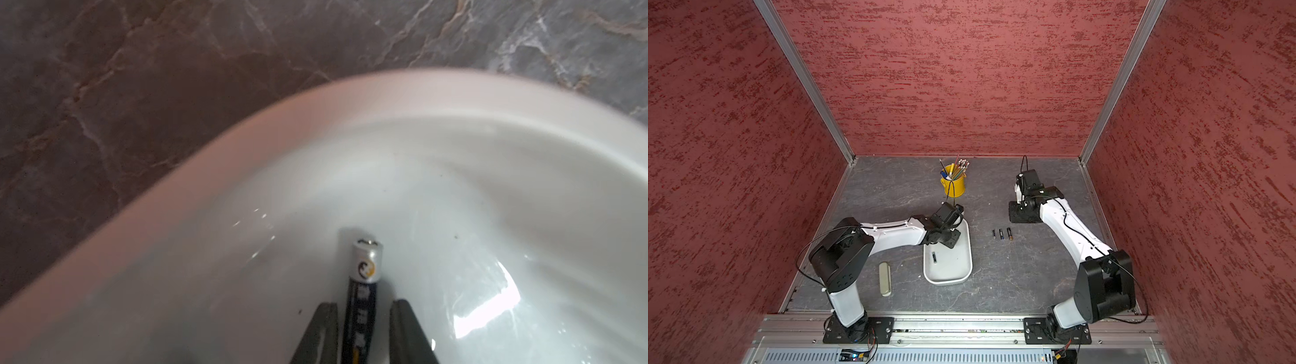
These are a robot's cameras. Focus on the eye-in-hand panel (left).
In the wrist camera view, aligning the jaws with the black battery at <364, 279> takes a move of 0.0 cm to the right and 0.9 cm up.
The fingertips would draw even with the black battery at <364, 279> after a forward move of 0.6 cm.
